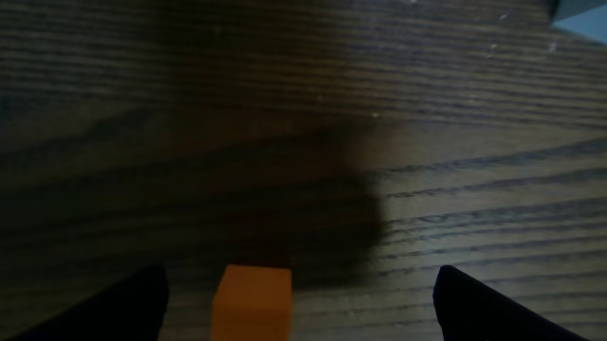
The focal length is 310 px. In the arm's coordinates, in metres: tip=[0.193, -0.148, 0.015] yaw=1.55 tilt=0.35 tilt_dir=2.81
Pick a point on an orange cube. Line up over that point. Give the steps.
Orange cube: pixel (253, 296)
Going straight down, the gripper lands at: (294, 252)
Offset right in the image ≈ -0.014 m
Offset up in the image ≈ -0.008 m
Image right, in the arm's axes = (cos(yaw), sin(yaw)) = (cos(1.55), sin(1.55)) = (0.021, 1.000)
Image up, in the arm's axes = (-sin(yaw), cos(yaw)) = (-1.000, 0.021)
Move = offset right × image right + offset up × image up = -0.014 × (0.021, 1.000) + (-0.008) × (-1.000, 0.021) = (0.008, -0.014) m
Goal = tip + move = (0.193, -0.148) + (0.008, -0.014) = (0.201, -0.162) m
Distance to move = √(0.008² + (-0.014)²) = 0.016 m
Already lined up (within 0.02 m)? 0.016 < 0.02, so yes
